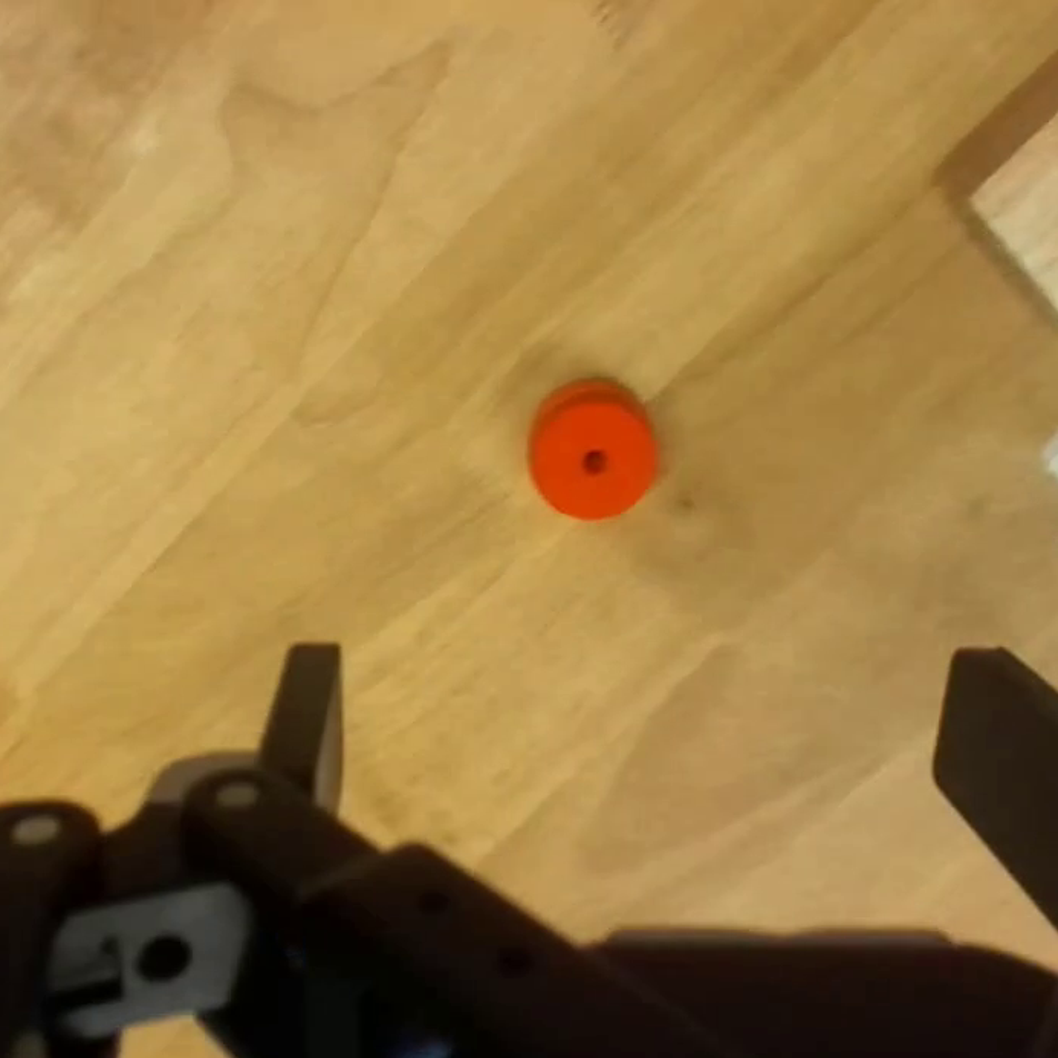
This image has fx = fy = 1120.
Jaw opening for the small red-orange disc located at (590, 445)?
~3.7 cm
